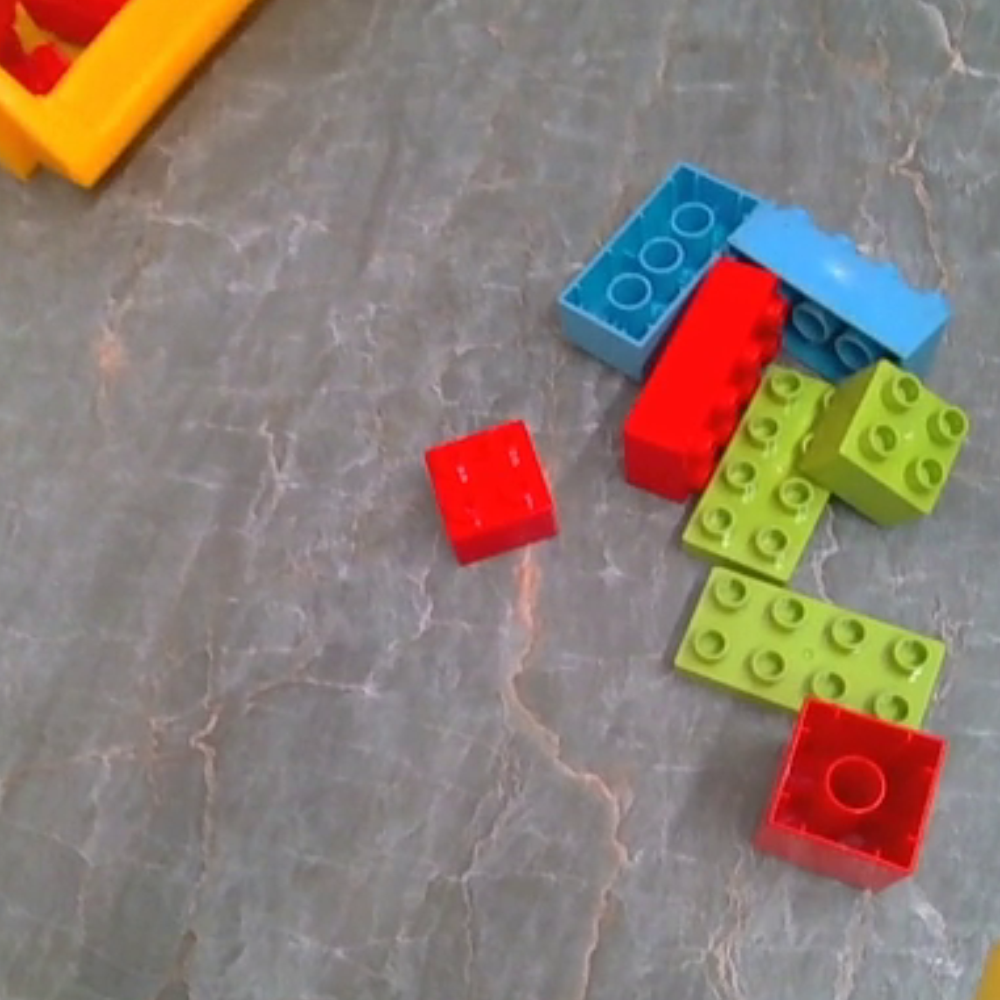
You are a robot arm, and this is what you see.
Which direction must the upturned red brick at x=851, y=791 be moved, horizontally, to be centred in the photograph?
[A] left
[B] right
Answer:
A
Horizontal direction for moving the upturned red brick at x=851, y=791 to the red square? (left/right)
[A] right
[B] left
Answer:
B
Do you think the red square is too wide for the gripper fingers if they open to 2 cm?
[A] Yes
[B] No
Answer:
A
